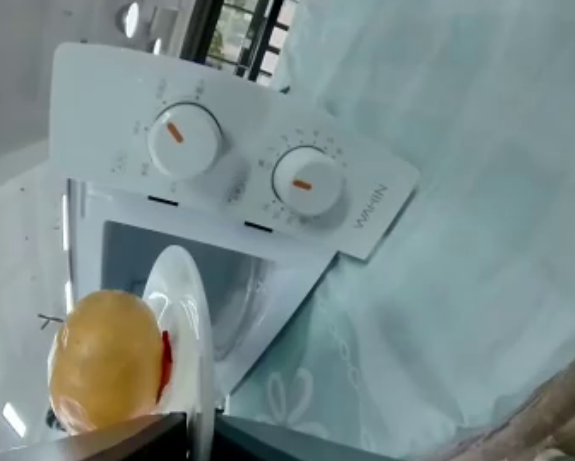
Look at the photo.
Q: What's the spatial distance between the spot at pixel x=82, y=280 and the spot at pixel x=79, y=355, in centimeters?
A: 13.4
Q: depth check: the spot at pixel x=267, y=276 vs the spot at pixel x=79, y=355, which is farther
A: spot at pixel x=267, y=276
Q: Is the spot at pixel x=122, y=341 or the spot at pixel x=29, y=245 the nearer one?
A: spot at pixel x=122, y=341
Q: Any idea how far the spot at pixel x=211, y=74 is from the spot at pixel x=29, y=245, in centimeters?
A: 475.9
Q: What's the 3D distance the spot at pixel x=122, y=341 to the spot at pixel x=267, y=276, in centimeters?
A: 19.7
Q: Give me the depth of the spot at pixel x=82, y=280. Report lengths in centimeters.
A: 18.7
